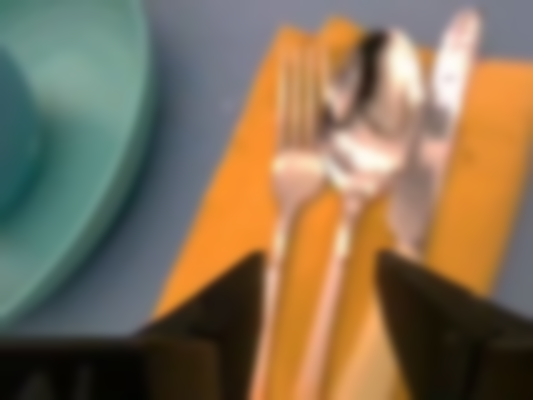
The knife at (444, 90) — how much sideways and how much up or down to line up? Right: 52 millimeters, up: 47 millimeters
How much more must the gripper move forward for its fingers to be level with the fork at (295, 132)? Approximately 63 millimeters
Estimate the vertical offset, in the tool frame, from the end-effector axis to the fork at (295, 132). Up: 29 millimeters
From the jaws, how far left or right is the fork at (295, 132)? Left: 6 millimeters
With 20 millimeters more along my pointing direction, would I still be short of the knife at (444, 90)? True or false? True
